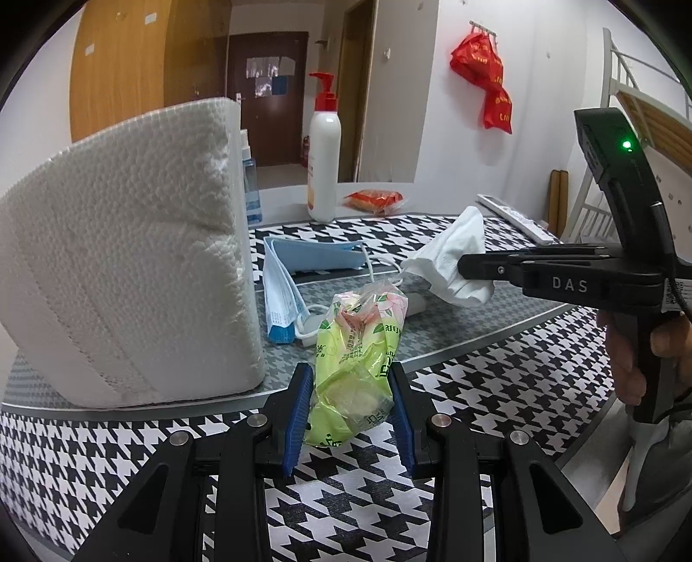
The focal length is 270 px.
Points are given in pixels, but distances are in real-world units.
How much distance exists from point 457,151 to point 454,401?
4.986ft

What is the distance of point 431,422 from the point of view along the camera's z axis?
76mm

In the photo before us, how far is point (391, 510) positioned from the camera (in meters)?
0.110

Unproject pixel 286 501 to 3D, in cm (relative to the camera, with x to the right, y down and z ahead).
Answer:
(-3.3, 10.8, 11.0)

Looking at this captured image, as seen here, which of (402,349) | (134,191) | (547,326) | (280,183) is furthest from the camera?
(280,183)

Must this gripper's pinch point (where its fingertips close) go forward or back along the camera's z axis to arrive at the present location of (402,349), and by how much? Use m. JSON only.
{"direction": "forward", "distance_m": 0.066}

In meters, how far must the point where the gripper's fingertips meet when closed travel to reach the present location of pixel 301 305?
0.069

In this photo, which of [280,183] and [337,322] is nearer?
[337,322]

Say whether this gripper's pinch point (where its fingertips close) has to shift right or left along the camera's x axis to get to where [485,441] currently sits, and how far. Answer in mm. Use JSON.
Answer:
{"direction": "right", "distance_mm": 45}

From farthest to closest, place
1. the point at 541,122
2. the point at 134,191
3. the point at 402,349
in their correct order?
the point at 541,122
the point at 402,349
the point at 134,191

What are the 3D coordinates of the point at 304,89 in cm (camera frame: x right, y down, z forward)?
(-57.8, -280.5, 268.8)

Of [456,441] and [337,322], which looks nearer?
[456,441]

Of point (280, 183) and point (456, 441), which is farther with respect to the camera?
point (280, 183)

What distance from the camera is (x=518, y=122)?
46.10 inches

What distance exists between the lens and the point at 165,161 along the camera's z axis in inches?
2.43

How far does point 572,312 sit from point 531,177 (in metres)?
1.923

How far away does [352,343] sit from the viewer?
0.381 feet

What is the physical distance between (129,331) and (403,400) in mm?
126

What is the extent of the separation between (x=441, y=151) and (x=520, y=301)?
4.298 ft

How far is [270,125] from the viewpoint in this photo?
9.523 feet

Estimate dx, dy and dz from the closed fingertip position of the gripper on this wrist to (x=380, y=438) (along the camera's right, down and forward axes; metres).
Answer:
(0.020, 0.048, 0.013)

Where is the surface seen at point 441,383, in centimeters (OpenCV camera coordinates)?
(6.7, 5.9, 17.5)

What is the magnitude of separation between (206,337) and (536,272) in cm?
16.4

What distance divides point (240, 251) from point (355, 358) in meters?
0.068

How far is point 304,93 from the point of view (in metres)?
2.727

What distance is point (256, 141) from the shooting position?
2.991 m

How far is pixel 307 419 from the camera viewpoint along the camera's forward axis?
97 mm
